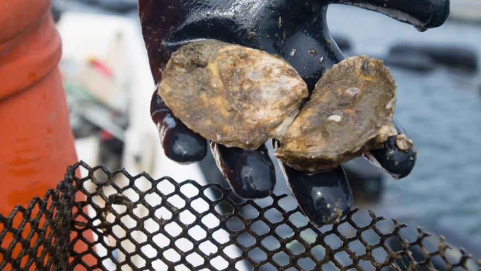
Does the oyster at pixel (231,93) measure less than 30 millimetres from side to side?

no

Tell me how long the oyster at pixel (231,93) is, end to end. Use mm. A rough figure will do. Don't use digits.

seventy-six millimetres

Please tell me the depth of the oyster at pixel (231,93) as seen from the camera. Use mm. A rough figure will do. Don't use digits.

three hundred sixty-one millimetres

